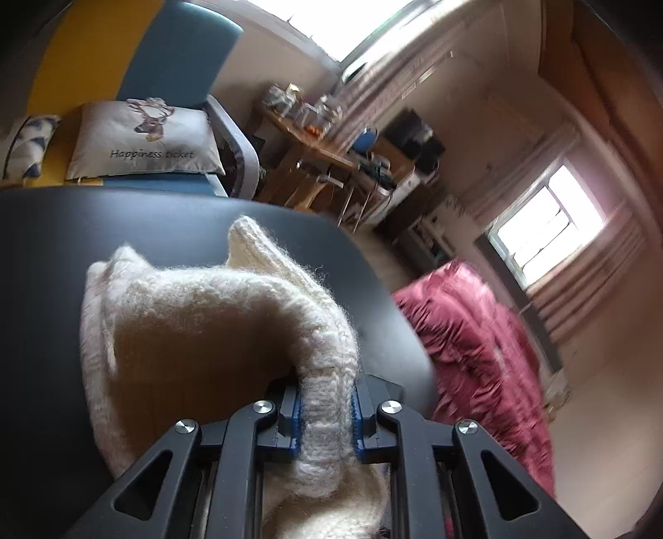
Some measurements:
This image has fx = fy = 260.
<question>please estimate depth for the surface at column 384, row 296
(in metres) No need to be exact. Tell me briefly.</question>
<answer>Depth: 0.6 m.</answer>
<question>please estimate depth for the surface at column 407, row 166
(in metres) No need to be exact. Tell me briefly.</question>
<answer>Depth: 1.9 m.</answer>
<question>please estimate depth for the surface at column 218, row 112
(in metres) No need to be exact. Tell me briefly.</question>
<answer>Depth: 0.7 m.</answer>
